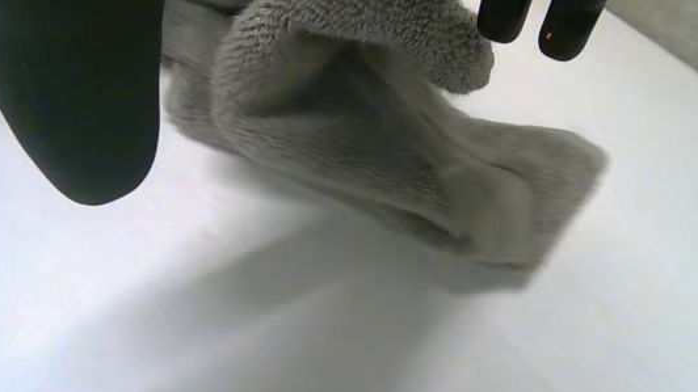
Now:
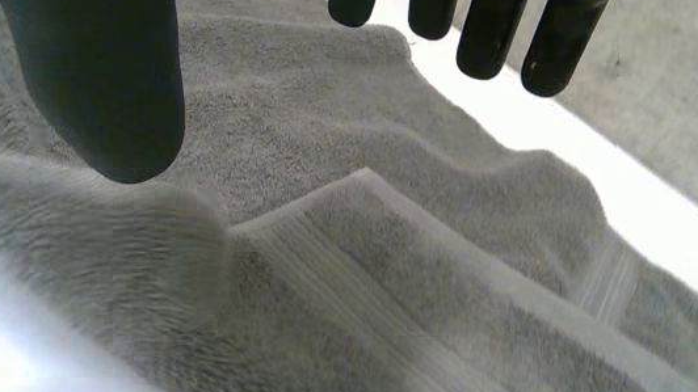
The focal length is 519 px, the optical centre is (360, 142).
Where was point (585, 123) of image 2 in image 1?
out of view
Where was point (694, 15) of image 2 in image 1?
out of view
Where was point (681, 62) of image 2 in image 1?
out of view
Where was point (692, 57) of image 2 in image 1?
out of view
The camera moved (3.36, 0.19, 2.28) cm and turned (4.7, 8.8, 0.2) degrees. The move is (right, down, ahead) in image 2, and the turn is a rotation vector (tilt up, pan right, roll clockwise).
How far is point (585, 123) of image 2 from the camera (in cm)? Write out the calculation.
Same point in image 1: out of view, so can't triangulate
Depth ≈ 63.4 cm
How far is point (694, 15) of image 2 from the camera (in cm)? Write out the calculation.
Same point in image 1: out of view, so can't triangulate
Depth ≈ 55.3 cm
